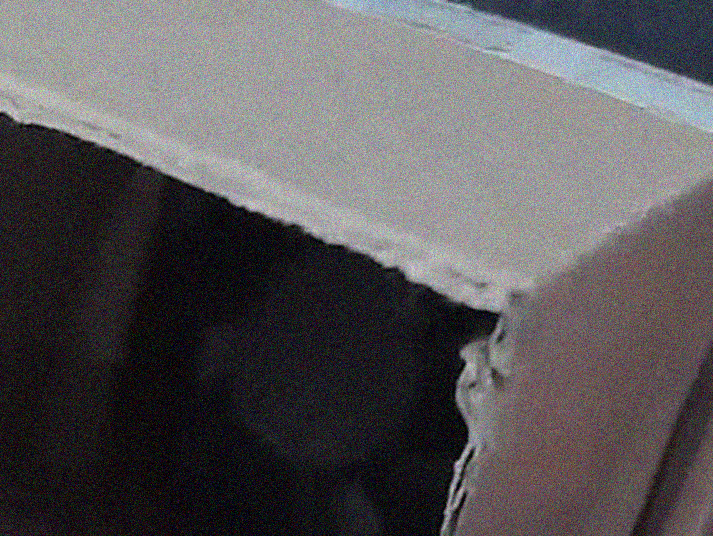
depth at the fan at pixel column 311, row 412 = 26.5 cm
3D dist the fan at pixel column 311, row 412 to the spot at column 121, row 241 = 7.4 cm
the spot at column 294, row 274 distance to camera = 26.8 cm
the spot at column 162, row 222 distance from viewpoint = 28.0 cm
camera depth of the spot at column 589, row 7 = 27.6 cm
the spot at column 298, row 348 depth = 26.7 cm
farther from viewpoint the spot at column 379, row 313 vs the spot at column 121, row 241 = the spot at column 121, row 241
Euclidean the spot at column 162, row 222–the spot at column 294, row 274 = 3.6 cm
